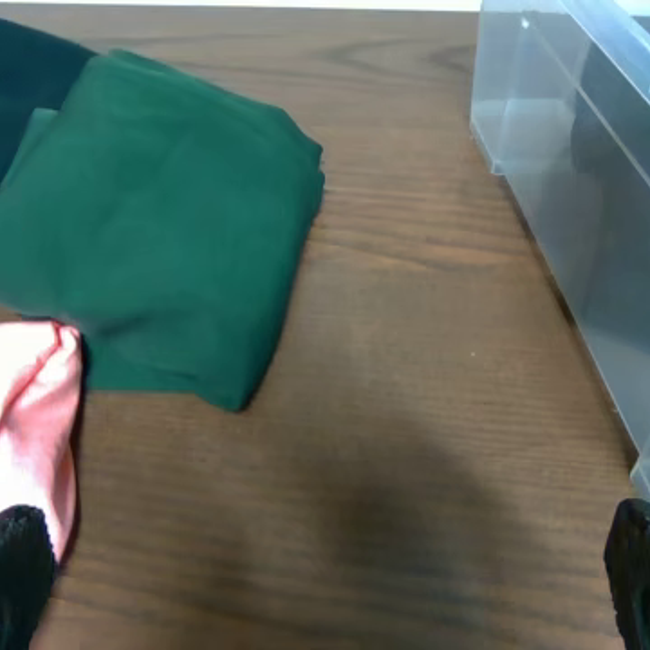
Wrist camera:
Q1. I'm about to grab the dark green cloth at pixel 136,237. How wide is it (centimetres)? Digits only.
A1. 12.3

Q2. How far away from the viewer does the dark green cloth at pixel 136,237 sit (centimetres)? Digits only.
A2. 23.8

